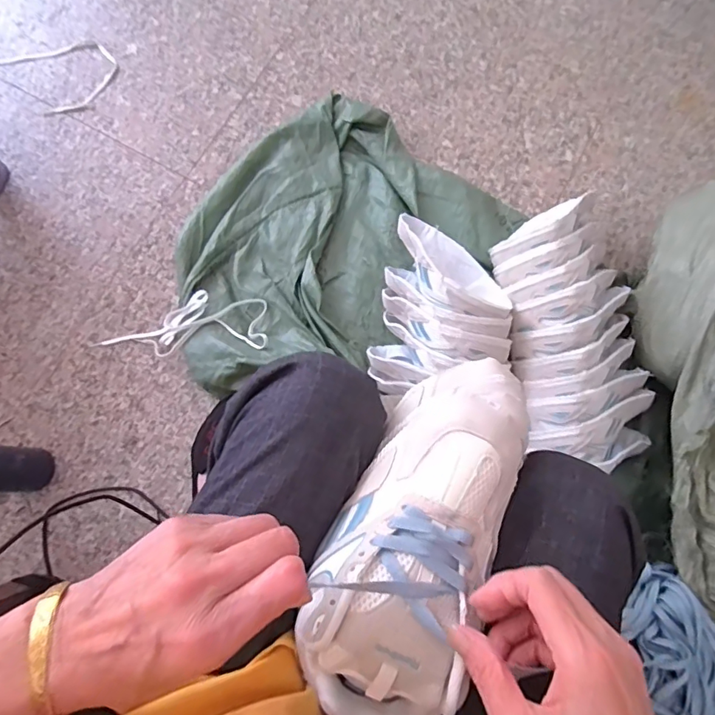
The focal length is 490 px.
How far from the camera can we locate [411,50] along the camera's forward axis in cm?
96.3

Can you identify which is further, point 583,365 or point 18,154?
point 18,154

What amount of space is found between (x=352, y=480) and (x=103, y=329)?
0.625 metres

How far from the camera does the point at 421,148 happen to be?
2.988 feet

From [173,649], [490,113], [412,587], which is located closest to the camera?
[173,649]

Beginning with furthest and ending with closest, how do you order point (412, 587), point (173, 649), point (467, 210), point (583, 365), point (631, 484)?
1. point (467, 210)
2. point (631, 484)
3. point (583, 365)
4. point (412, 587)
5. point (173, 649)

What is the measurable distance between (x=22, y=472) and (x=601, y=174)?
3.524 feet

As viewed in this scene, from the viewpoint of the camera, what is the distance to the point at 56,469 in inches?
29.36

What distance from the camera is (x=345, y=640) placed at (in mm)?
290

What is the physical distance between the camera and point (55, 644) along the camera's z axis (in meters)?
0.233

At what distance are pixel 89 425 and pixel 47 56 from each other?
2.357ft

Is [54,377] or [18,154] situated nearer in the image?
[54,377]

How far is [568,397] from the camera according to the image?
2.223ft

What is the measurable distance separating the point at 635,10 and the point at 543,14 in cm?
18.7

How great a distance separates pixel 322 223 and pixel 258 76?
0.352m

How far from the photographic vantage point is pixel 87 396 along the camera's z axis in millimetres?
780

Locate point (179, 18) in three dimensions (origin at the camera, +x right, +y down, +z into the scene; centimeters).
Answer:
(-35.3, -67.0, 96.2)

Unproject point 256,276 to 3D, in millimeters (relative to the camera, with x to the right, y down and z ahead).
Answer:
(-171, -138, 826)

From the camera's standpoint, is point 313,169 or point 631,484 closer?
point 631,484

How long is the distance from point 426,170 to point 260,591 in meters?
0.787

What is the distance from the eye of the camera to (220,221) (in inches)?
32.95

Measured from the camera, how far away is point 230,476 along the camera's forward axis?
353mm

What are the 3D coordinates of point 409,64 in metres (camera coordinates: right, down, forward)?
(0.102, -0.575, 0.955)
